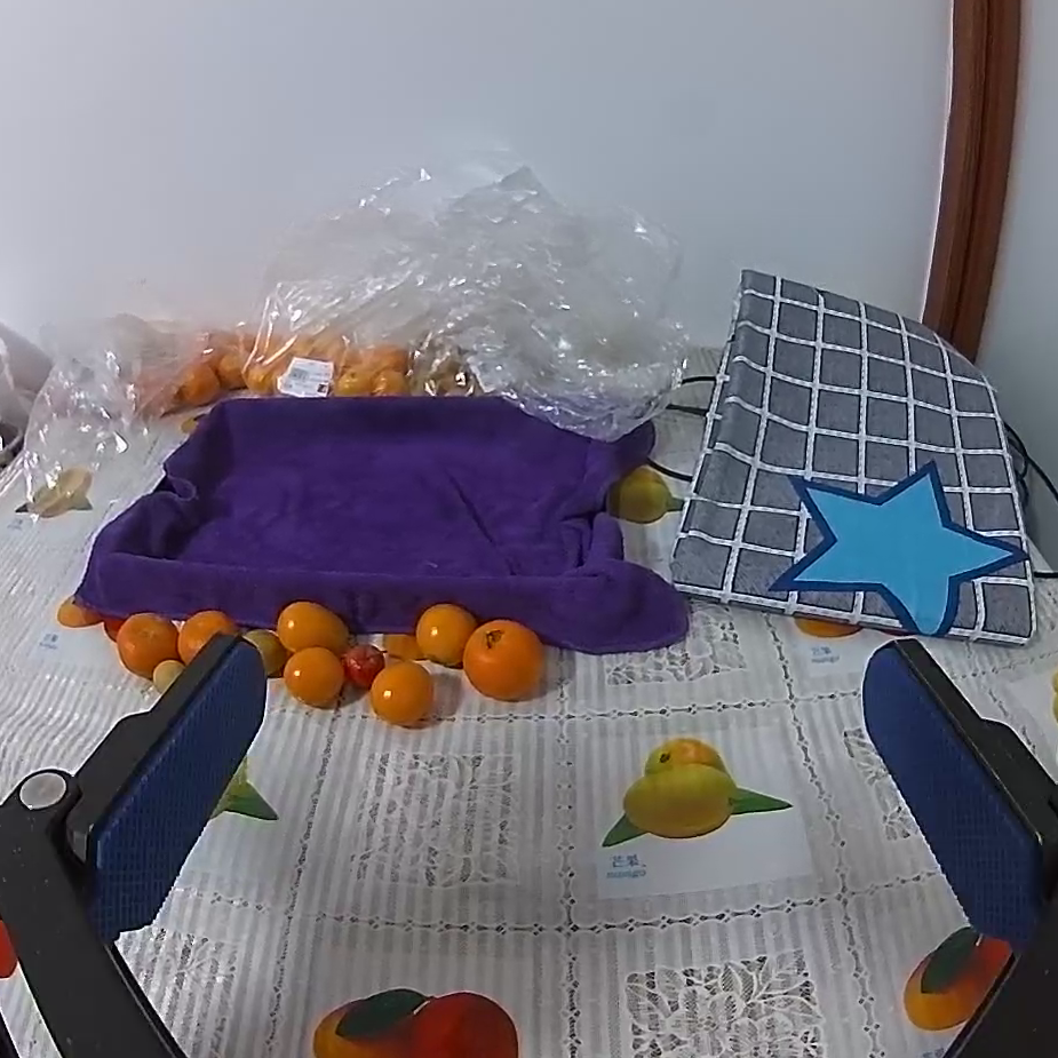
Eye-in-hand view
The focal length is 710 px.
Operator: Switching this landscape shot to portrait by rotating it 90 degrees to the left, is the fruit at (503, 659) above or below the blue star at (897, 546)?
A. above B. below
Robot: B
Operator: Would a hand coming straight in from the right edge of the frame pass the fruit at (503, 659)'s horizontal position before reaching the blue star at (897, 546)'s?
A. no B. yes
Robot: A
